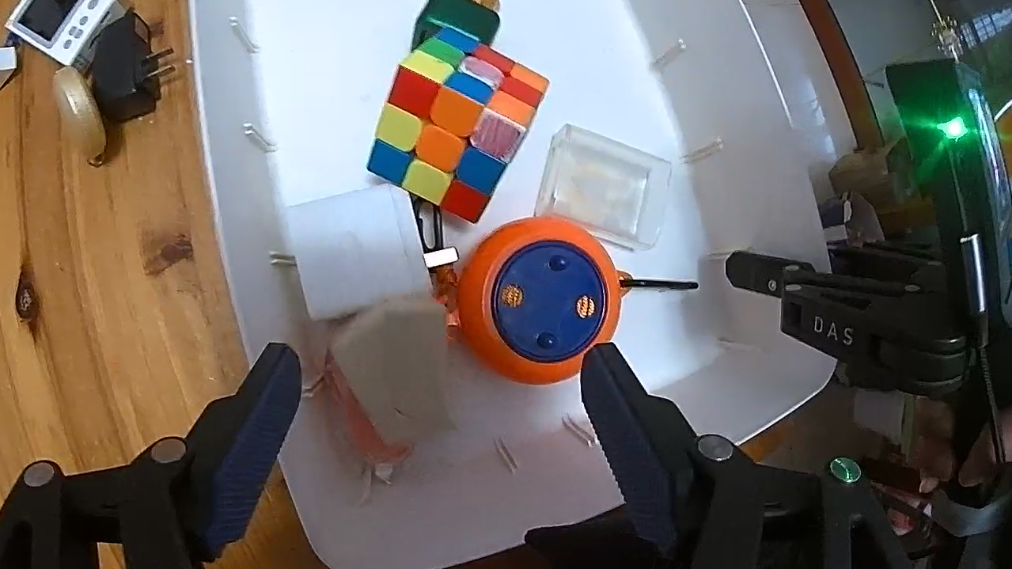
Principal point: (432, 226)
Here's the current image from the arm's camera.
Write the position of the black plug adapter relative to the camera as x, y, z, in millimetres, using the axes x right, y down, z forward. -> -163, -82, 213
